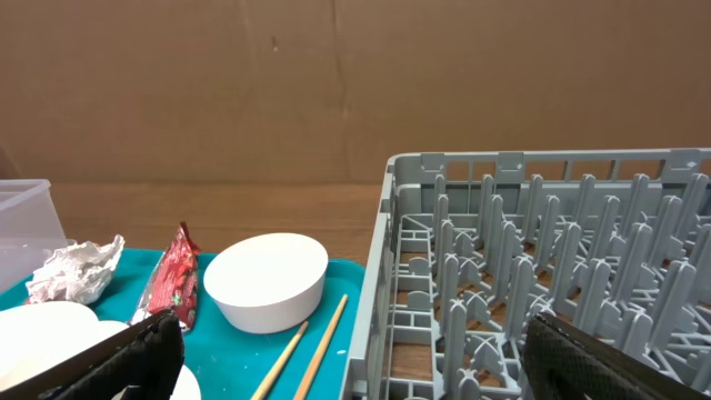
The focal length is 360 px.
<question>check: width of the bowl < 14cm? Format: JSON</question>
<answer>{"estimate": true}</answer>
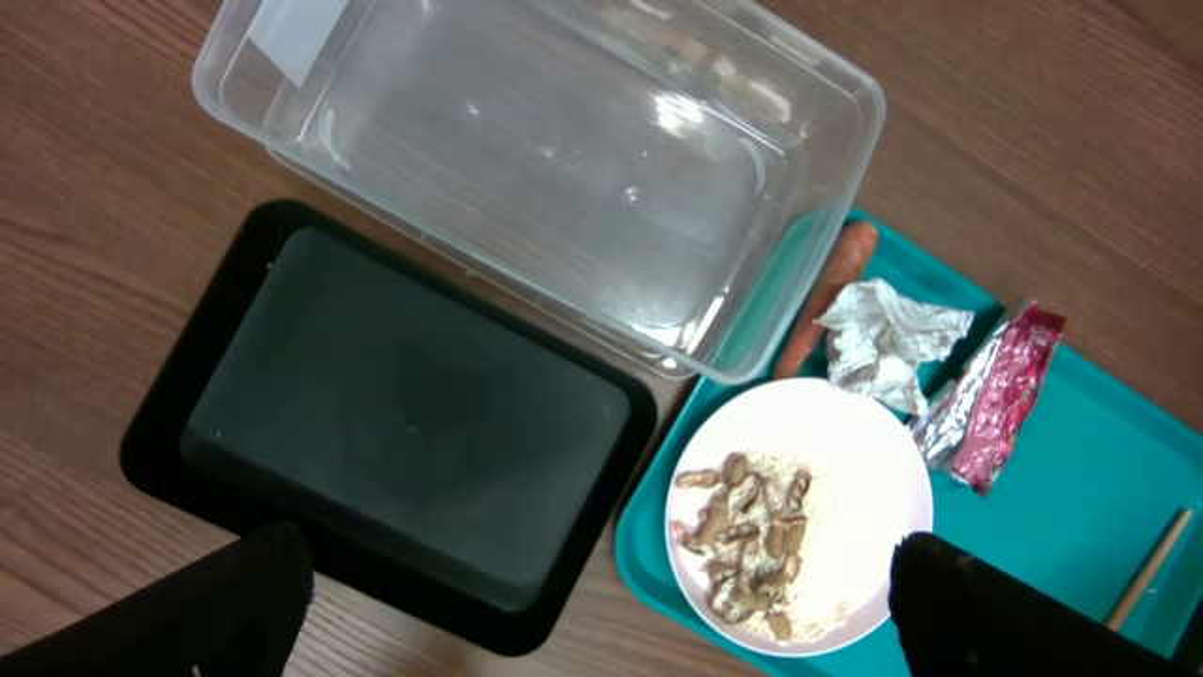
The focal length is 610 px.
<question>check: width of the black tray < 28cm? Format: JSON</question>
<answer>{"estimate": true}</answer>
